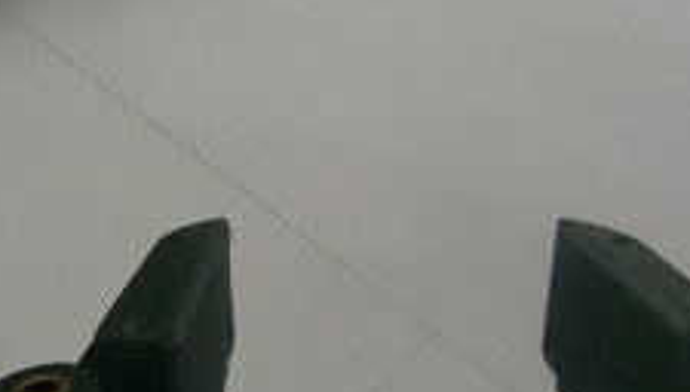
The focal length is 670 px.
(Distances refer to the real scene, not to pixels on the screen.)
Input: Report the point-to-point distance between point (335, 99) and point (219, 10).
Output: The straight-line distance between point (335, 99) and point (219, 10) is 0.084 metres.
Input: distance between point (277, 84) and point (498, 249)?
Output: A string stretched from point (277, 84) to point (498, 249) would measure 0.114 metres.
Input: Find which of point (403, 332) and point (657, 47) lies farther from the camera.
Output: Of point (403, 332) and point (657, 47), the one farther from the camera is point (657, 47).
Input: Of point (219, 10) and point (498, 249), which one is farther from the camera?
Output: Ranking point (498, 249) and point (219, 10) by depth, the farther comes out as point (219, 10).
Input: From the camera, how far is point (394, 96)?
Output: Judging by eye, point (394, 96) is 0.262 metres from the camera.
Input: distance between point (657, 47) and point (403, 332)?
Output: The actual distance between point (657, 47) and point (403, 332) is close to 0.169 metres.
Input: Is point (335, 99) at less than 0.1 metres from the camera?
Output: No.
